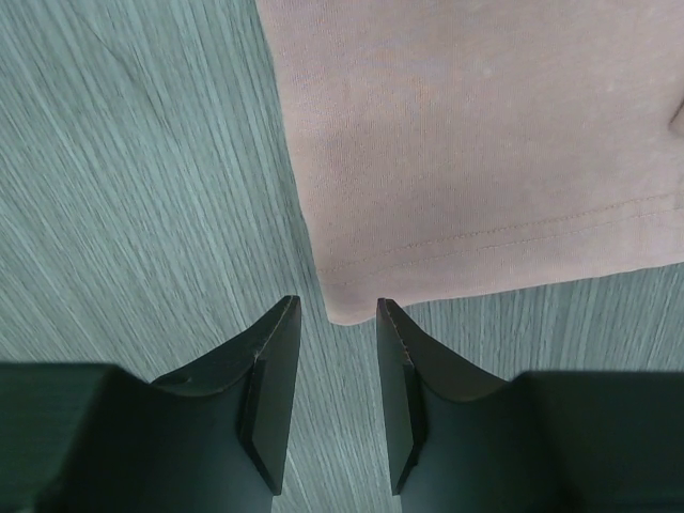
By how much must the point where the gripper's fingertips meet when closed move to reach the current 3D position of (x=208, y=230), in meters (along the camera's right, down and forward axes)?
(-0.048, -0.028, 0.008)

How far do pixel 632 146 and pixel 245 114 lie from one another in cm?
13.3

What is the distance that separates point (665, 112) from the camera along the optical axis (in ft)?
0.454

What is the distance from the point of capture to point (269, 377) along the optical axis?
8.7 centimetres

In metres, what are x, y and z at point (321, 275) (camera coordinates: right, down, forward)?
(-0.009, 0.008, 0.169)

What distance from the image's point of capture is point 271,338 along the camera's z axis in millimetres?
100

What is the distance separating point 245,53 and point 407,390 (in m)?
0.107

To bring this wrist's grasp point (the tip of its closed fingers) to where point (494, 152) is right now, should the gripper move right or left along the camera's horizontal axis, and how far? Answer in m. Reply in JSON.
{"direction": "right", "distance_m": 0.055}

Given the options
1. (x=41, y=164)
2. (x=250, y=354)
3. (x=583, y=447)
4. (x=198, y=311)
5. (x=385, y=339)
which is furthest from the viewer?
(x=198, y=311)

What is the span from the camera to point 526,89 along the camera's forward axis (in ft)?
0.437

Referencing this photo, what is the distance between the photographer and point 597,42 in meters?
0.127

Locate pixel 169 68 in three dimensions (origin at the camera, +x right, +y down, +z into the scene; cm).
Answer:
(-5.3, -5.7, 12.7)

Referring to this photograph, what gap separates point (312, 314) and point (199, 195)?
0.068 meters

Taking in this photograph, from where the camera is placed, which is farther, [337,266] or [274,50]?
[337,266]

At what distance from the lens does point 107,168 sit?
14.3 centimetres

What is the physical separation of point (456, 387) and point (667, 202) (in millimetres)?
140

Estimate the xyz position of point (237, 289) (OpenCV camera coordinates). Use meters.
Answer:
(-0.043, 0.014, 0.172)

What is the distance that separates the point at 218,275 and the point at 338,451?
0.130m

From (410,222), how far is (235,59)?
81 mm

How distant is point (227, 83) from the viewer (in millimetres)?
130

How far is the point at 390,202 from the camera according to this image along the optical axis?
0.502ft

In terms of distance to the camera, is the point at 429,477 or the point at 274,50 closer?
the point at 429,477

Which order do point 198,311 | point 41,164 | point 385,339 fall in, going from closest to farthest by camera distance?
point 385,339
point 41,164
point 198,311

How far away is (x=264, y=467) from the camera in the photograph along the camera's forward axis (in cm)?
8.3

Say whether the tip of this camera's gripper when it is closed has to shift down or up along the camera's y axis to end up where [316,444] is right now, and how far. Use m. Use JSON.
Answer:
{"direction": "down", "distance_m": 0.085}

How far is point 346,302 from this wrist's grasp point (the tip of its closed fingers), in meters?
0.027

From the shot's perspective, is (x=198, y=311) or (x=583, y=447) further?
(x=198, y=311)
